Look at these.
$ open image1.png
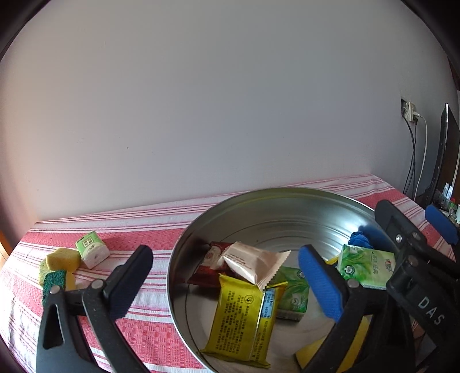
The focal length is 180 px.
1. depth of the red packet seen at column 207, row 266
7.0 inches
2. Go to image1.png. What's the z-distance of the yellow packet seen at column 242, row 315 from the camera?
4.7 inches
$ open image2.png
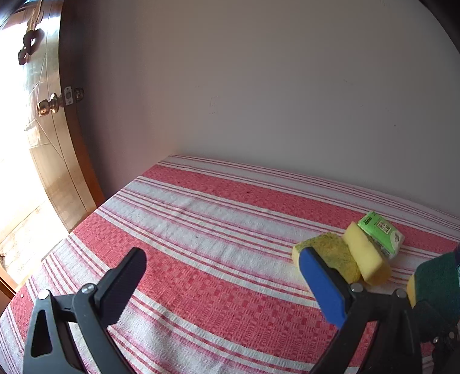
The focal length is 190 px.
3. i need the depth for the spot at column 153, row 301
5.5 inches
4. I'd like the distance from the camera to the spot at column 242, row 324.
4.9 inches
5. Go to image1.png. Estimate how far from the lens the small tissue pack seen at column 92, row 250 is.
8.0 inches
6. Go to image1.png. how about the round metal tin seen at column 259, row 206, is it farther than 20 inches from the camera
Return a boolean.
false
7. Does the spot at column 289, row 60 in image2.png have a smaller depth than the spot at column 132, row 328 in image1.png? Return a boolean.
false
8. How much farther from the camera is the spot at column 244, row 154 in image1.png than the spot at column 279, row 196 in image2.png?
3.1 inches
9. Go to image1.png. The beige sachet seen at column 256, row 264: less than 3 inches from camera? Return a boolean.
false
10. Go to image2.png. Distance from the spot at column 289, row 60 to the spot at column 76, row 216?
35.3 inches
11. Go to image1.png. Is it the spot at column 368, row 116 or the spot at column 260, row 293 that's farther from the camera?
the spot at column 368, row 116
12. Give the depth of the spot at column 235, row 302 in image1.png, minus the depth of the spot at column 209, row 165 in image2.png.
-9.5 inches
